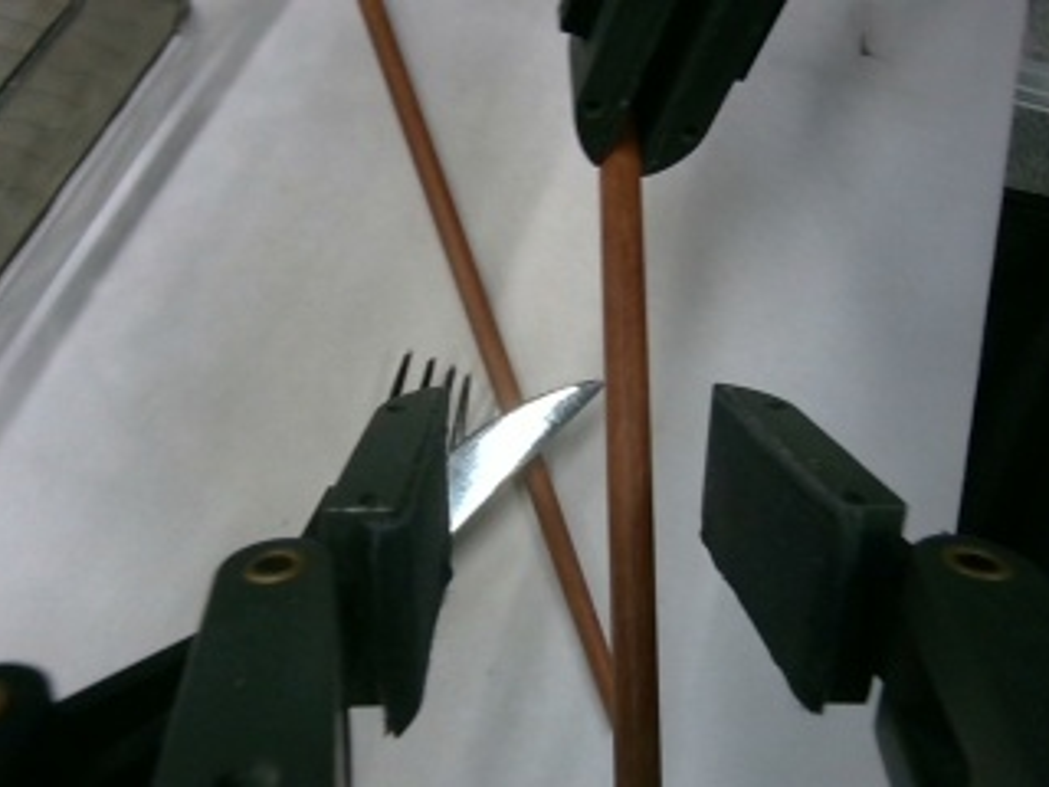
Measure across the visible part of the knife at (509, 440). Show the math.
Real span ≈ 1.2 cm
Opposite edges: (493, 423), (529, 461)
Apparent span = √((529 - 493)² + (461 - 423)²) = 52 px
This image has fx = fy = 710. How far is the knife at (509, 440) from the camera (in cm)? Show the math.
Depth = focal length × real span / apparent span = 710 × 1.2 / 52 = 16.4 cm
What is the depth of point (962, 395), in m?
0.17
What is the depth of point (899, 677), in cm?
6.8
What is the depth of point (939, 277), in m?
0.19
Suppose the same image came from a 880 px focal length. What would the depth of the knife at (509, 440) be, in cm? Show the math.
Depth = focal length × real span / apparent span = 880 × 1.2 / 52 = 20.3 cm
